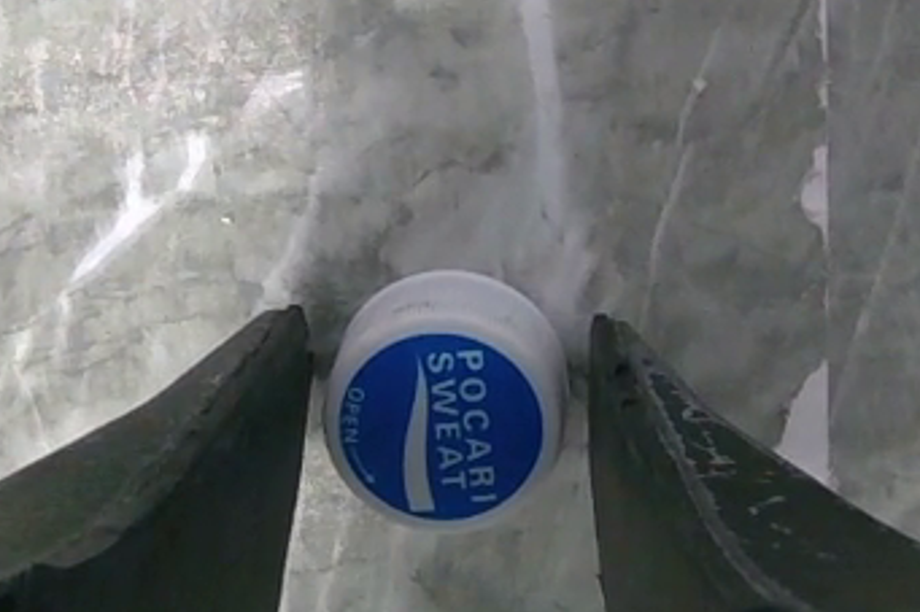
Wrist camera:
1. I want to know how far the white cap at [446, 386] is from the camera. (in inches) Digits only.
5.4
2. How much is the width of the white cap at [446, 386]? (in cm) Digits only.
2.8
